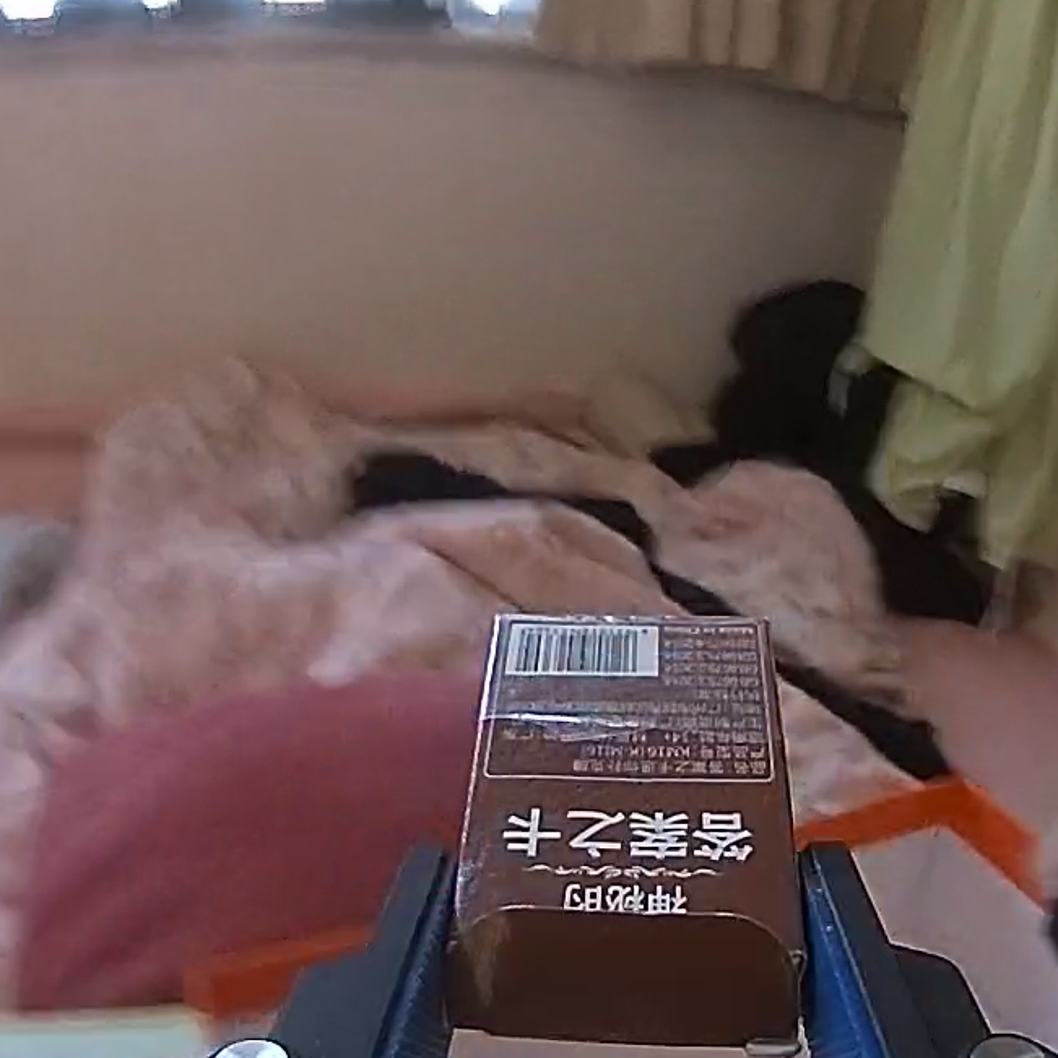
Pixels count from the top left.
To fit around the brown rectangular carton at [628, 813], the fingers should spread 0.039 m.
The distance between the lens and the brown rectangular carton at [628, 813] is 0.118 m.
